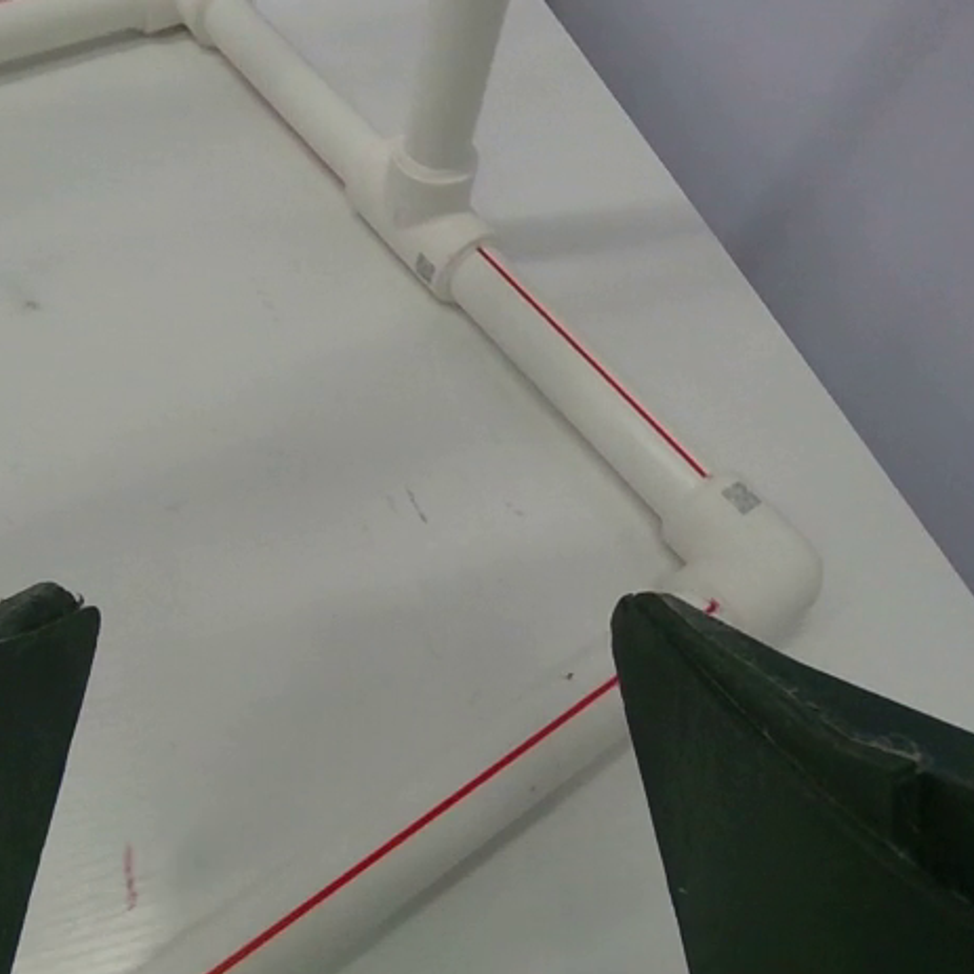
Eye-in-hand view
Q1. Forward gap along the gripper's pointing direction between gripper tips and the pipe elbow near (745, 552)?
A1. 3.4 inches

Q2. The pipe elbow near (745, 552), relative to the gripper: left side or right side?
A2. right

